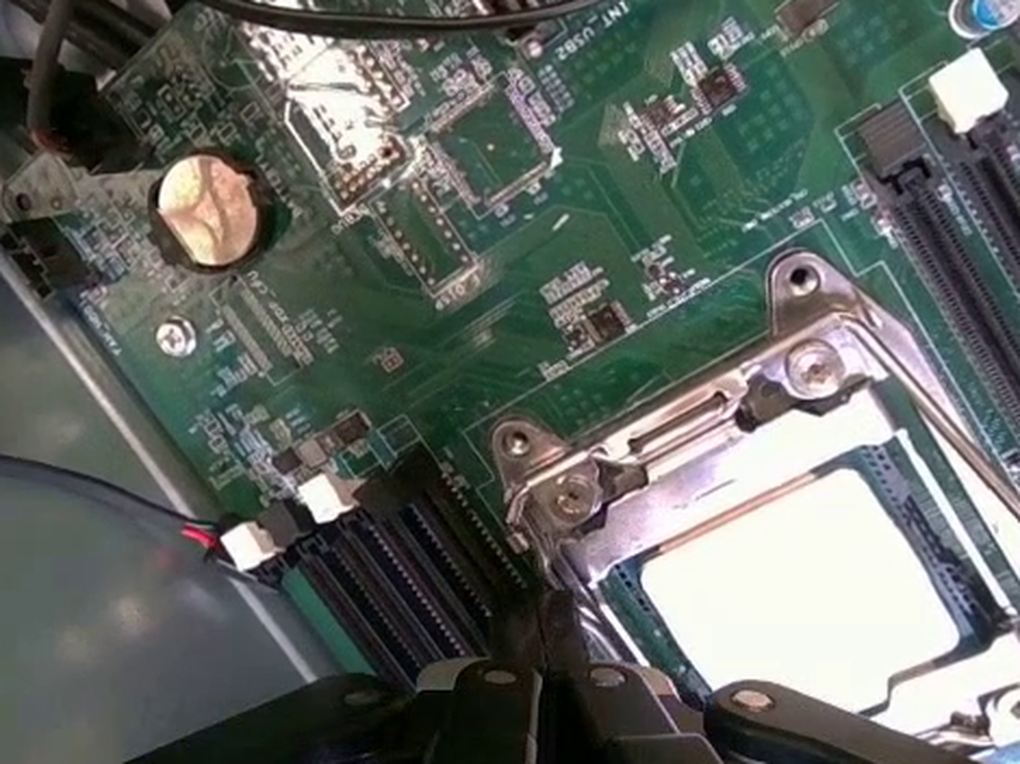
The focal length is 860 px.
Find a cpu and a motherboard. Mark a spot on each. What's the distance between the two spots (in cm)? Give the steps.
Cpu: at (812, 587), depth ≈ 14.6 cm
Motherboard: at (428, 168), depth ≈ 14.8 cm
Gap in the image plane ≈ 9.8 cm
Depth gap = 14.8 − 14.6 = 0.2 cm
Distance = √(gap in the image plane² + depth gap²) = √(9.8² + 0.2²) = 9.8 cm
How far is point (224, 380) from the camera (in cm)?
17.2
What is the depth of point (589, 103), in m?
0.14
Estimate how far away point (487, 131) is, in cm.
14.4
